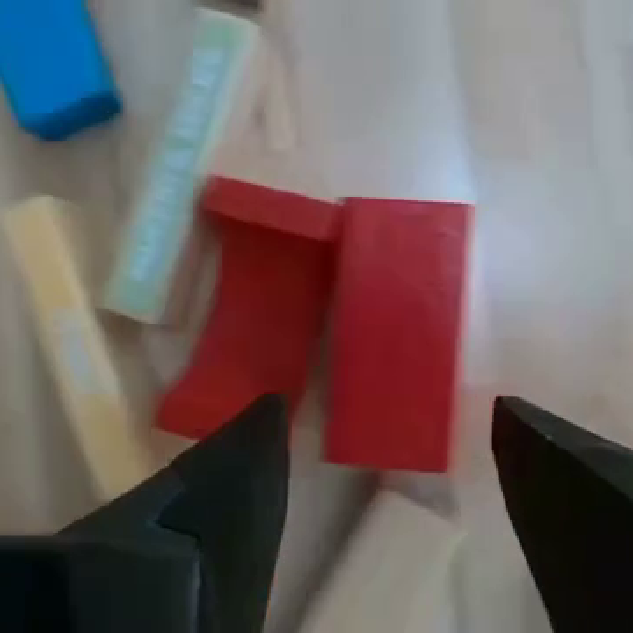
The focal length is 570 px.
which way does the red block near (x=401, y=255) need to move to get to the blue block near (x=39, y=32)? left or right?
left
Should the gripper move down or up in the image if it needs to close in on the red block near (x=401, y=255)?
up
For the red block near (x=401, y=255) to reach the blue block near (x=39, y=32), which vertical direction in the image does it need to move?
up
